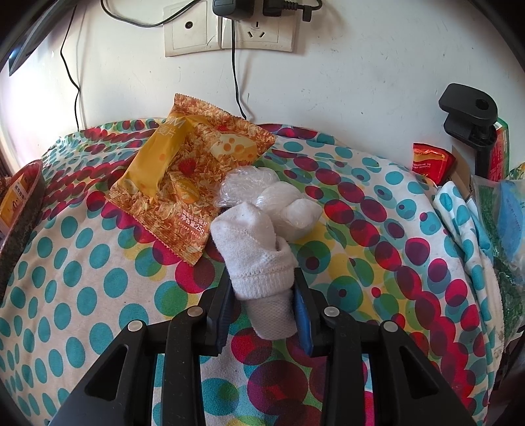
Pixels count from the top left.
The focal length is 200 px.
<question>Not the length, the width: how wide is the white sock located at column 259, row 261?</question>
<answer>about 3.4 centimetres</answer>
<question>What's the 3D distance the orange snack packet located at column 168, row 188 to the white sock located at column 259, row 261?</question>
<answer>about 9.3 centimetres</answer>
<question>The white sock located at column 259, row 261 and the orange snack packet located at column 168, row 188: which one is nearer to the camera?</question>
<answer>the white sock</answer>
